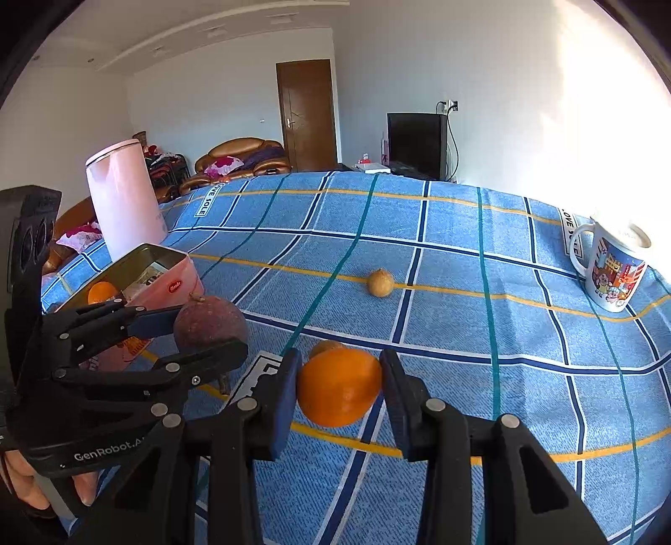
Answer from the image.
Question: Range to the orange @ (339, 386)?
Answer: about 9.5 cm

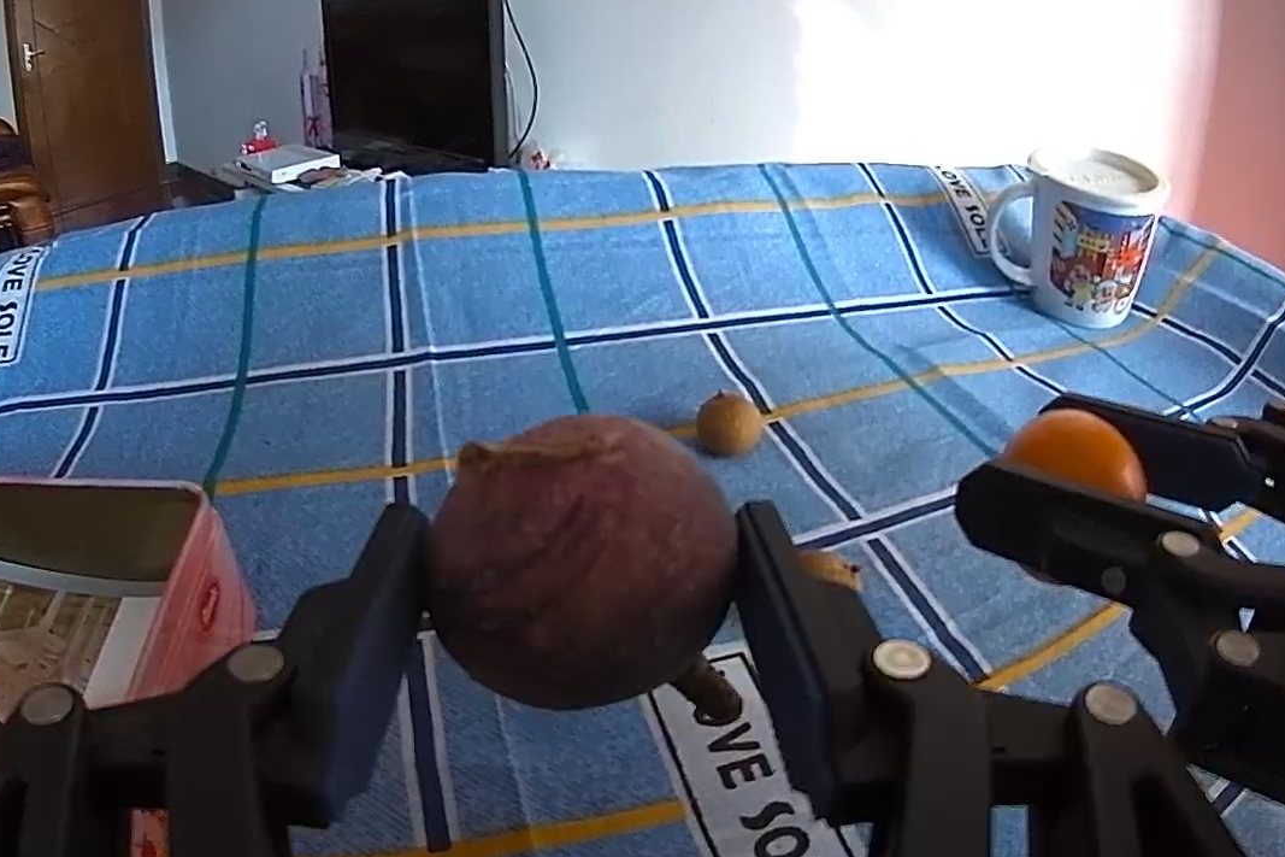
Question: Range to the blue checked tablecloth @ (481, 353)?
Answer: about 34.6 cm

